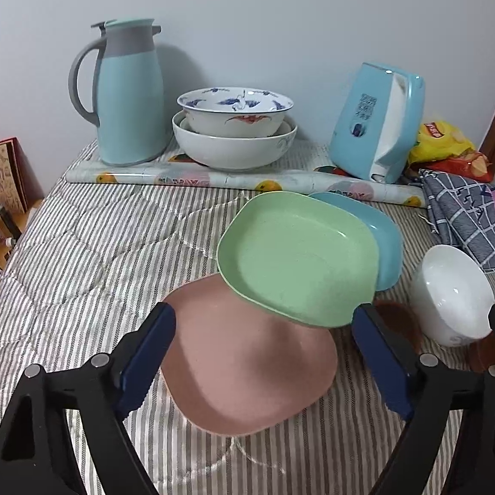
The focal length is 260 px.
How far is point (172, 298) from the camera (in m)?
0.22
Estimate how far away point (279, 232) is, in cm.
27.1
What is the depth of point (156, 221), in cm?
31.4
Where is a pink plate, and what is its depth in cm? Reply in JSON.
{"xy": [247, 367], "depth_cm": 20.8}
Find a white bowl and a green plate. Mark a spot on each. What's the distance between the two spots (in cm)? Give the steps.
White bowl: pixel (454, 294), depth ≈ 25.9 cm
Green plate: pixel (298, 256), depth ≈ 25.9 cm
Difference across the image ≈ 21.0 cm
Depth difference = 25.9 − 25.9 = 0.0 cm
Straight-line distance = √(difference across the image² + depth difference²) = √(21.0² + 0.0²) = 21.0 cm
